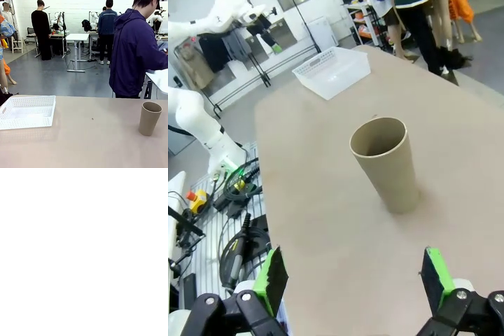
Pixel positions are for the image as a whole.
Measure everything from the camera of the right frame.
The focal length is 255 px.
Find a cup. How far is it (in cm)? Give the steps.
Pixel: (386, 164)
Edges: (363, 170), (412, 161)
Span in pixels = √((412 − 363)² + (170 − 161)²) = 50 px
Actual span ≈ 7.2 cm
Distance from the camera = focal length × actual span / span in pixels = 255 × 7.2 / 50 = 36.7 cm
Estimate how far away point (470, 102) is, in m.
0.565
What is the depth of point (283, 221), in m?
0.543
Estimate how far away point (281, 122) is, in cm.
84.4
